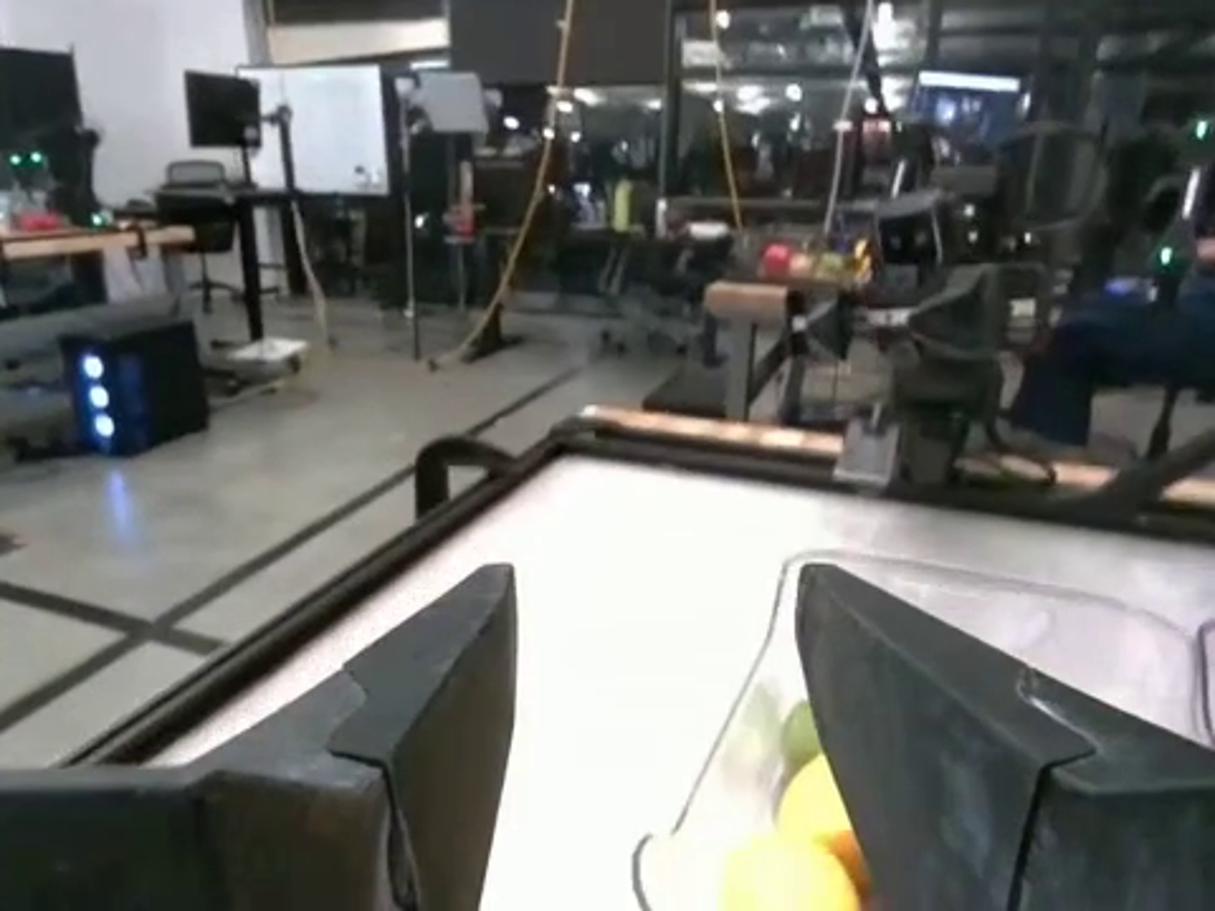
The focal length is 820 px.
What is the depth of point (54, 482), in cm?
297.9
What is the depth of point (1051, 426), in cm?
265.9
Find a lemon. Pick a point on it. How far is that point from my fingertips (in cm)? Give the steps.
Where the fingertips would meet: at (659, 607), depth ≈ 11.0 cm
Lemon: at (785, 874), depth ≈ 29.6 cm
Ahead = object depth - fingertip depth = 29.6 - 11.0 = 18.6 cm
Right of the fingertips ≈ 6.4 cm
Down from the fingertips ≈ 13.0 cm
Distance = sqrt(ahead^2 + right^2 + down^2) = sqrt(18.6^2 + 6.4^2 + 13.0^2) = 23.6 cm
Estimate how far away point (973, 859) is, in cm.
6.7
